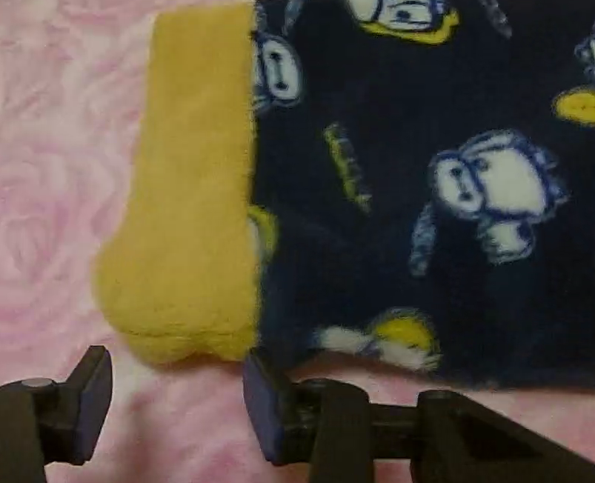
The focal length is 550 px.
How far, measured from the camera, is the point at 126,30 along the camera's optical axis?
319mm

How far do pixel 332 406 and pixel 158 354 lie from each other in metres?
0.122

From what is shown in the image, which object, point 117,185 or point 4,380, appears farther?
point 117,185

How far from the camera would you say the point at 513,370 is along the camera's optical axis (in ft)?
0.626

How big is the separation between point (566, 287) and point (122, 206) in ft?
0.663

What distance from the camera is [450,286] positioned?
0.200m

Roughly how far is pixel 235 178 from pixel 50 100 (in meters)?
0.151

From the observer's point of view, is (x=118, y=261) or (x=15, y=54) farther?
(x=15, y=54)

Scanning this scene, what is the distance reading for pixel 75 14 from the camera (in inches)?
13.26

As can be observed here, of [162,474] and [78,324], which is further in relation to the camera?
[78,324]

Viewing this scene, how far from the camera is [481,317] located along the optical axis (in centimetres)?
19.6

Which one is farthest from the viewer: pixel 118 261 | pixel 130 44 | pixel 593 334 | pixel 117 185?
pixel 130 44

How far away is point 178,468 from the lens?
0.196 metres

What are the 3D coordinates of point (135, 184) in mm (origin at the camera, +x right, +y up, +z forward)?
(-73, 26, 241)

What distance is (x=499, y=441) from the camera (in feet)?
0.291

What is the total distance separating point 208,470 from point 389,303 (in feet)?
0.299

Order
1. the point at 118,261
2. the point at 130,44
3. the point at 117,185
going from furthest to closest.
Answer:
the point at 130,44, the point at 117,185, the point at 118,261

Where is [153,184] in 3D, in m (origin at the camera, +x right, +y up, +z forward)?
(-0.064, 0.026, 0.239)

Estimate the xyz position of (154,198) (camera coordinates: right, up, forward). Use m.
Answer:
(-0.062, 0.019, 0.235)

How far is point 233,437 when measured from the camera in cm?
20.0

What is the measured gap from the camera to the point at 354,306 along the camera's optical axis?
7.78 inches

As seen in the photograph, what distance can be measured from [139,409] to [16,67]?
0.827 feet

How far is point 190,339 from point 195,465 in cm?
4.9
